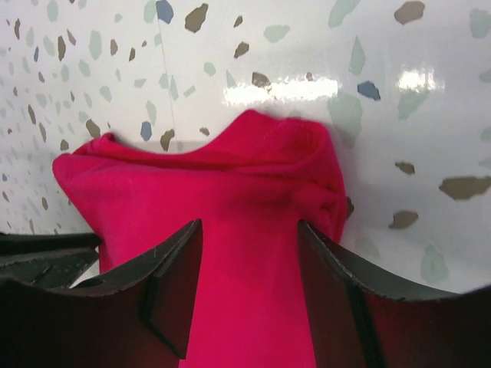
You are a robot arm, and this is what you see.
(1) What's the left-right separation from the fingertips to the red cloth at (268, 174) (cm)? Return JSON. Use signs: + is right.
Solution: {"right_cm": 1.0}
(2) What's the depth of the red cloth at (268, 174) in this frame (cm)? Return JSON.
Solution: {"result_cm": 15.7}
